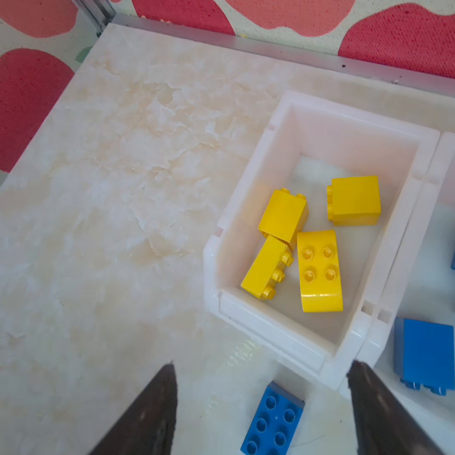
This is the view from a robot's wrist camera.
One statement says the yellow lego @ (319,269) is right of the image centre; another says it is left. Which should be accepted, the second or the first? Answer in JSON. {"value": "the first"}
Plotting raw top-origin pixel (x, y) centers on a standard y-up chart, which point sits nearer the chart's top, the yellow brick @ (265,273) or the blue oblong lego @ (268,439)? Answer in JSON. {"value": "the blue oblong lego"}
